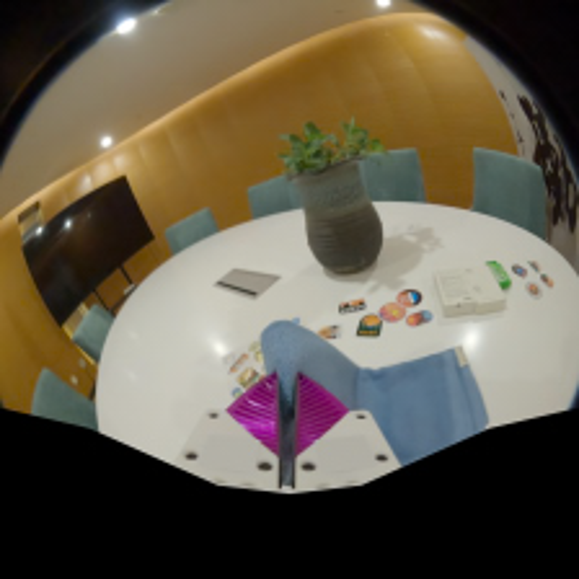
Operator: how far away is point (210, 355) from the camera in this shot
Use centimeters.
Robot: About 52.4 centimeters.
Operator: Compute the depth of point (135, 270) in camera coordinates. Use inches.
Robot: About 125.3 inches.
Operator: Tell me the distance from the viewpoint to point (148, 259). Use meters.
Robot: About 3.235 meters.
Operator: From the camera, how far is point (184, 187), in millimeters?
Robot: About 2965 millimeters.
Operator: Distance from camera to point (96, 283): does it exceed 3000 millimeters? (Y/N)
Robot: N.
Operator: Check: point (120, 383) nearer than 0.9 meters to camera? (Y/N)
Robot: Y.
